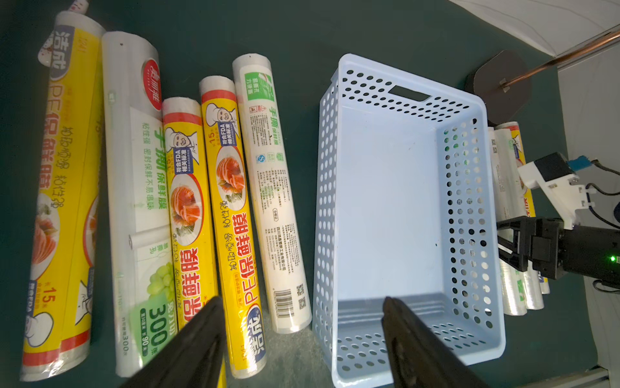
Prompt: To push the basket @ (405,241) off the nearer of the photo's left and right edges, which side of it do I poke, right or left?
Response: left

Prompt: Answer true or false: in the wrist camera view, the gripper is to the right of the white roll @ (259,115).
Response: true

Prompt: To keep a napkin apart from the basket @ (405,241), which side of the photo, left or right, should it be placed on?
Response: left

